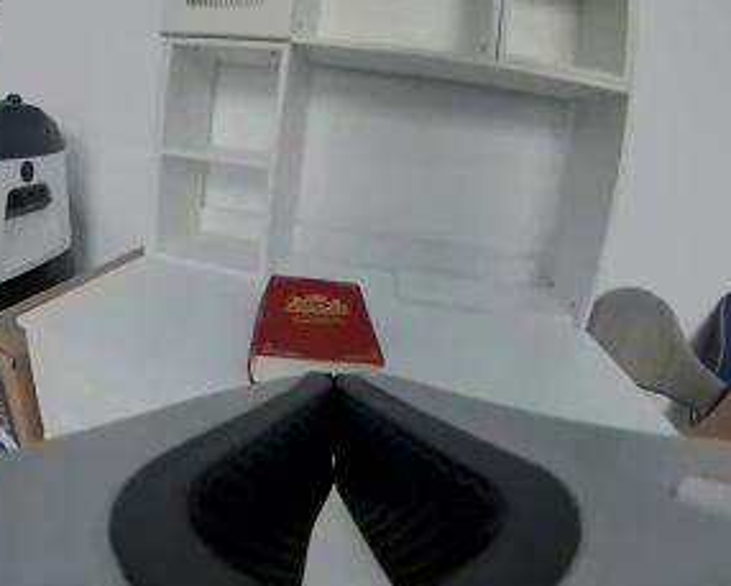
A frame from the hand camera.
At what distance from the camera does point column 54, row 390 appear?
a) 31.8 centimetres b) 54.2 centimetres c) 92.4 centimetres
b
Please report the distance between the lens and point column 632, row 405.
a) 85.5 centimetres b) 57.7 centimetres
b
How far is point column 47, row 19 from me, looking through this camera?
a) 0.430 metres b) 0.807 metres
b
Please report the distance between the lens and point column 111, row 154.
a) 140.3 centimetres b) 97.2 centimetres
b
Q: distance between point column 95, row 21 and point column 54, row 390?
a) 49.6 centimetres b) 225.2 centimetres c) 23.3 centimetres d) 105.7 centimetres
d
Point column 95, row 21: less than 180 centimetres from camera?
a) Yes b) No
a
